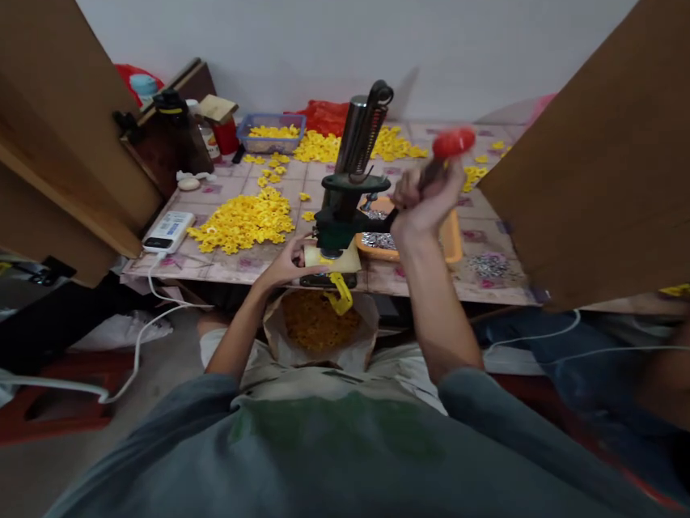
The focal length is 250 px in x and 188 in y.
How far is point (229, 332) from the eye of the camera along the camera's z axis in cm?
40.6

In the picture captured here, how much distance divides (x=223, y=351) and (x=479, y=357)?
0.38 m

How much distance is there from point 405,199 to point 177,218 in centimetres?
51.6

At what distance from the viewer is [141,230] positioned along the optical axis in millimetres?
537

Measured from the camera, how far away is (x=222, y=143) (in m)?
0.74

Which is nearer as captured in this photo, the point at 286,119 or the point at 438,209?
the point at 438,209

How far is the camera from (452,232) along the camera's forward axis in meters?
0.59

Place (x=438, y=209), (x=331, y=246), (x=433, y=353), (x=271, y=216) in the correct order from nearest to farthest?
1. (x=438, y=209)
2. (x=433, y=353)
3. (x=331, y=246)
4. (x=271, y=216)

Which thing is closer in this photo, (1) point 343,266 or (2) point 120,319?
(1) point 343,266

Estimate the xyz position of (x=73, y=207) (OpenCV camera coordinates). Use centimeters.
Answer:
(-44.4, -11.5, 33.8)

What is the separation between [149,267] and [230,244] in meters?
0.18

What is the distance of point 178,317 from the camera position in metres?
1.08

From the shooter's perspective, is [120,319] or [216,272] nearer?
[216,272]

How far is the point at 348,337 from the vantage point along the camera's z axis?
933mm

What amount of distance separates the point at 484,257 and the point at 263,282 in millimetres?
501

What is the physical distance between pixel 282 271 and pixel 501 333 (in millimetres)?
724

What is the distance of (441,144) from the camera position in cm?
25.9

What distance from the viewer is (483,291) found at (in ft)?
1.95

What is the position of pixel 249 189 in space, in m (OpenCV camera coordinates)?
(-0.271, -0.264, 0.690)

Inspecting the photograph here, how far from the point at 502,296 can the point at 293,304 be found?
65.2 centimetres

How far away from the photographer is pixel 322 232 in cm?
39.9

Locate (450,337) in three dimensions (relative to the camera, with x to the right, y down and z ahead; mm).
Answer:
(133, 136, 362)

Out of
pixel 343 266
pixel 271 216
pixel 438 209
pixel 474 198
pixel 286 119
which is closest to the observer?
pixel 438 209
